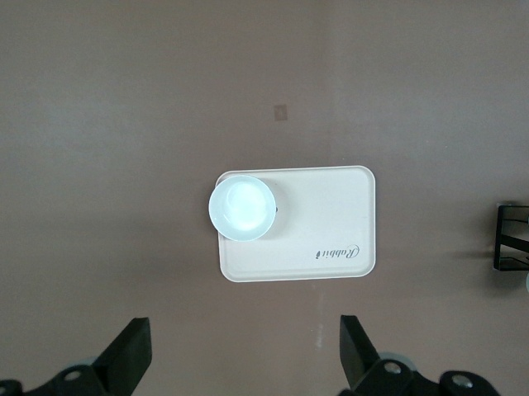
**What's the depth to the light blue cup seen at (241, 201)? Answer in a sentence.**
From where the picture was taken, the light blue cup seen at (241, 201) is about 60.1 cm away.

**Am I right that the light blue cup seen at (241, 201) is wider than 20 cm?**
no

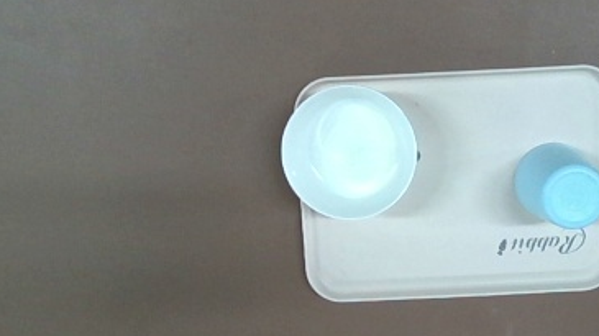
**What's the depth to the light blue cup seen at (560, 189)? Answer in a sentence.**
From where the picture was taken, the light blue cup seen at (560, 189) is about 52.9 cm away.

